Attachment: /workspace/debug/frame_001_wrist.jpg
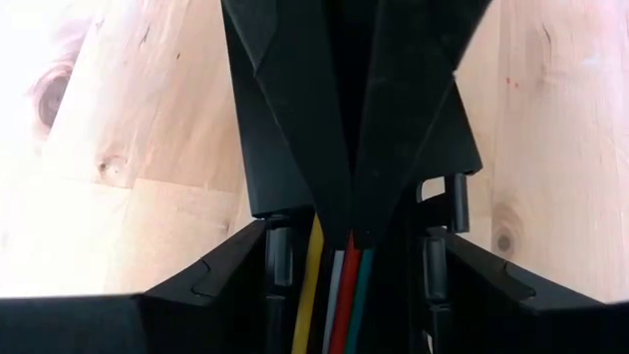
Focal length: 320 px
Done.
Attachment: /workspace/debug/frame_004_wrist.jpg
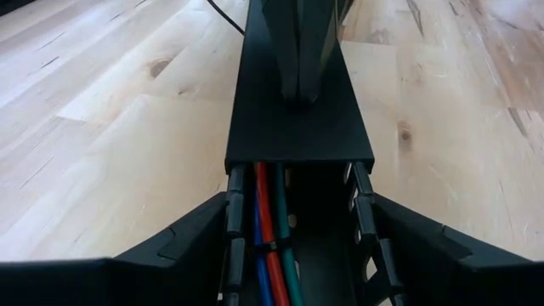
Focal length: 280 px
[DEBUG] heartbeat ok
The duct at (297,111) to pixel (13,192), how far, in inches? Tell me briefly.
The estimated distance from pixel (13,192) to the duct at (297,111) is 6.0in.
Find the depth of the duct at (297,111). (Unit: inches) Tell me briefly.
From where the picture was taken, the duct at (297,111) is about 4.6in away.
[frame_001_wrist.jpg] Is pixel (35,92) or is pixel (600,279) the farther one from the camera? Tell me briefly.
Of pixel (35,92) and pixel (600,279), the one farther from the camera is pixel (35,92).
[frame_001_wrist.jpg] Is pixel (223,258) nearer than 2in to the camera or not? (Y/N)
N
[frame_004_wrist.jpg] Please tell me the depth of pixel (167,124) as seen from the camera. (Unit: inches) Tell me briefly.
The distance between the lens and pixel (167,124) is 6.8in.
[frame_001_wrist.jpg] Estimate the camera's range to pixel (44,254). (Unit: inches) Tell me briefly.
The distance between the lens and pixel (44,254) is 4.8in.
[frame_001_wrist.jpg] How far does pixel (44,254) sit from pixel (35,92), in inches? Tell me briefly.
Measured point to point, pixel (35,92) and pixel (44,254) are 2.9in apart.
